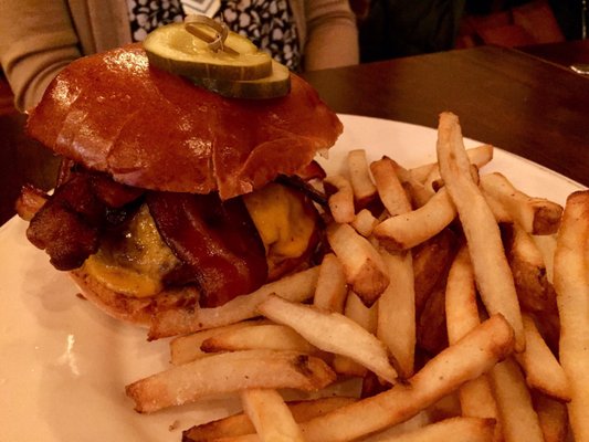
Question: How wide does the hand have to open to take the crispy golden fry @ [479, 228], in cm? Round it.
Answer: Probably around 1 centimetre.

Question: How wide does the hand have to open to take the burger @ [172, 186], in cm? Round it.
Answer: Probably around 11 centimetres.

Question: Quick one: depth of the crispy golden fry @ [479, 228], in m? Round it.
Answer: The camera is 0.31 metres from the crispy golden fry @ [479, 228].

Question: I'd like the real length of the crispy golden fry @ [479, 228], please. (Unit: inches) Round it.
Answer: 3 inches.

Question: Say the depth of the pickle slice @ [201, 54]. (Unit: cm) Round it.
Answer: Its depth is about 33 centimetres.

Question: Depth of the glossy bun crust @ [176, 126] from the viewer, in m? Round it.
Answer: Roughly 0.32 metres from the viewpoint.

